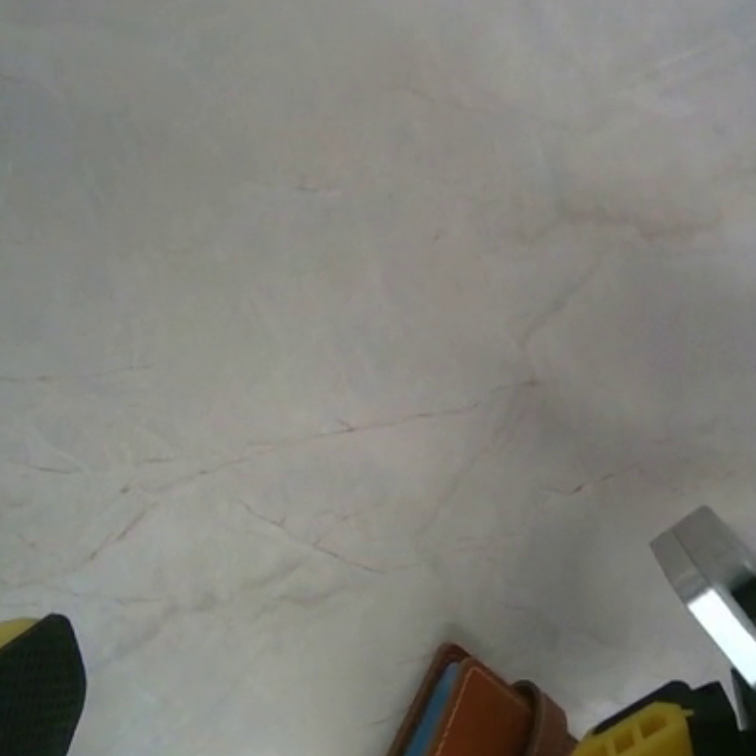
1. Determine the lateral and vertical displacement of the end effector required to align it with the reddish-brown leather card holder at [499, 745] in the gripper's frame. Round it. Answer in a sentence.
Translate 2 cm right and 16 cm down.
2. Depth of the reddish-brown leather card holder at [499, 745] from the viewer? Round it. Tell me briefly.
Roughly 26 cm from the viewpoint.
